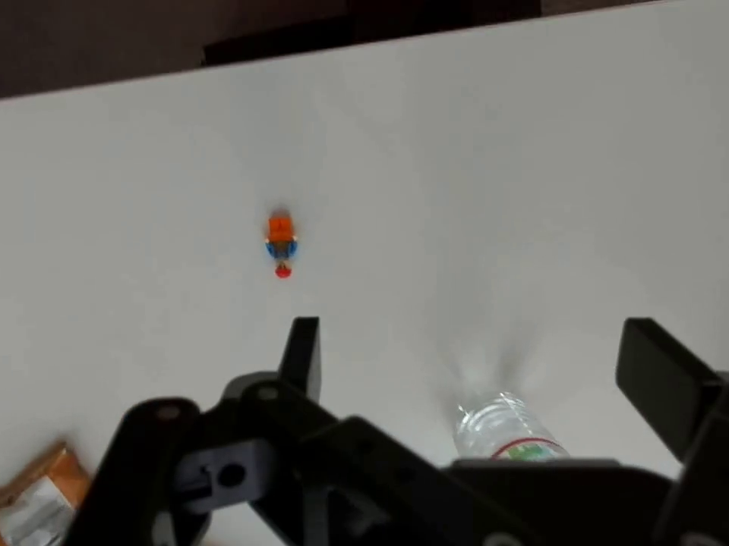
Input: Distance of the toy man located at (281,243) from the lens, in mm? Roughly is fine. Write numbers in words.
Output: Four hundred twelve millimetres.
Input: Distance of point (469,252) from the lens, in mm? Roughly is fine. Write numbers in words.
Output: Four hundred twenty-seven millimetres.
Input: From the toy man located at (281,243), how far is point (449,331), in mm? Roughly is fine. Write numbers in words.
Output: One hundred forty-seven millimetres.
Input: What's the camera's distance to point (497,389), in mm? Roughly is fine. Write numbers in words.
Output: Four hundred forty-three millimetres.
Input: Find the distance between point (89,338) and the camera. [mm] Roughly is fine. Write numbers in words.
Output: Four hundred twenty-nine millimetres.
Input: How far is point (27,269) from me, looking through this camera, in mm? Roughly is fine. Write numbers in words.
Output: Four hundred twenty millimetres.
